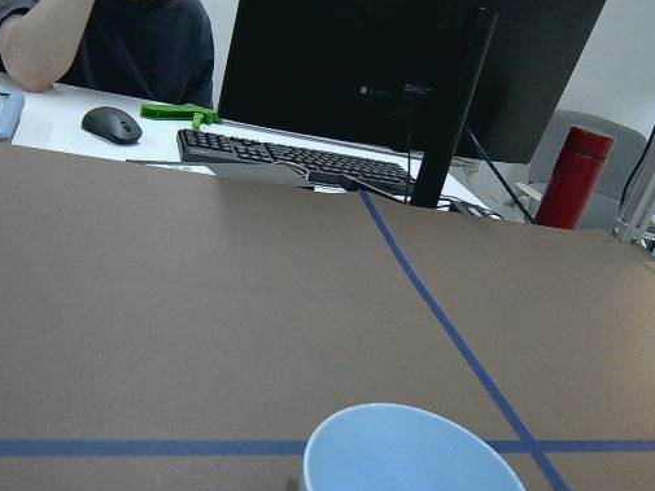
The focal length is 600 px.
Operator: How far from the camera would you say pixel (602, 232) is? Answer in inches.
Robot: Approximately 31.6 in.
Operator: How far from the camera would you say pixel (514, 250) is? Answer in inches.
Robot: Approximately 25.9 in.
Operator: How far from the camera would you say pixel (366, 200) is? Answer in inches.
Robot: Approximately 27.1 in.
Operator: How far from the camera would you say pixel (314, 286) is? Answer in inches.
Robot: Approximately 18.7 in.
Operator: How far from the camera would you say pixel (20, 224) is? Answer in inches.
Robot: Approximately 17.9 in.
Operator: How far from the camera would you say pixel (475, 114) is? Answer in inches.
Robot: Approximately 34.2 in.
